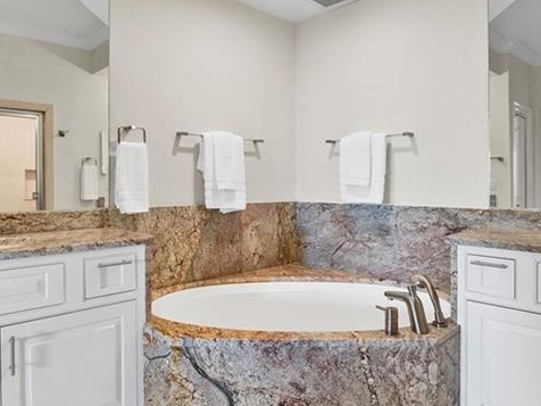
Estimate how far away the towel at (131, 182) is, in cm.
215.7
